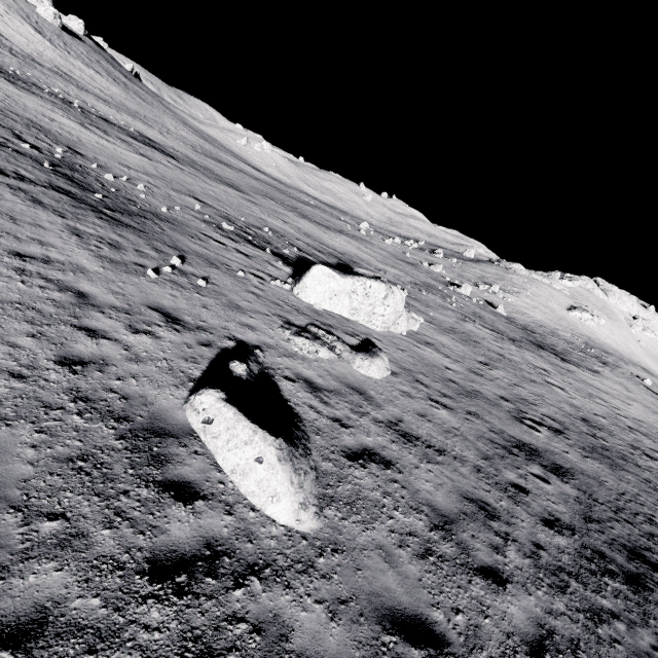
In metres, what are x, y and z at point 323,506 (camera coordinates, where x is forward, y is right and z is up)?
(5.74, -0.10, -3.10)

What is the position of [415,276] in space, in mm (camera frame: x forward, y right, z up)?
(41281, 10901, 6644)

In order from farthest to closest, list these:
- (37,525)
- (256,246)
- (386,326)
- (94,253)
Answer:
(256,246)
(386,326)
(94,253)
(37,525)

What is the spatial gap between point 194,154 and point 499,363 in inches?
1623

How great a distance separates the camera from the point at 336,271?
14.7 m

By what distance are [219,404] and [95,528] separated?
95.7 inches

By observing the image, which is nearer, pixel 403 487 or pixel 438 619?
pixel 438 619

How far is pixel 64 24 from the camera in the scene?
6681 cm

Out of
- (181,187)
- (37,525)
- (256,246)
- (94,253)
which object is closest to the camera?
(37,525)

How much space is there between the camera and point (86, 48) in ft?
198

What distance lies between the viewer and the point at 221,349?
27.8 ft

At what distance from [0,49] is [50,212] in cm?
4179

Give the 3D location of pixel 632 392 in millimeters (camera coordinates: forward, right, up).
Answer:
(38000, 35091, -7303)

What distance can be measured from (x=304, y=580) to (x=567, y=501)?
9693mm

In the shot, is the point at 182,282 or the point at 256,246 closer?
the point at 182,282

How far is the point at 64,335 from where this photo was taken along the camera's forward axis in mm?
6430

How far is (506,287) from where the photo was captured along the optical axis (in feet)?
236

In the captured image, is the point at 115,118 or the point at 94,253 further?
the point at 115,118

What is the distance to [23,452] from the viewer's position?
4328 millimetres

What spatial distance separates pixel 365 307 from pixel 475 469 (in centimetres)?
807

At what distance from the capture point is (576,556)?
793cm

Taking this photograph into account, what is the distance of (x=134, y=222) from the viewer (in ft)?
42.9

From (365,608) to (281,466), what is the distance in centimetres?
225
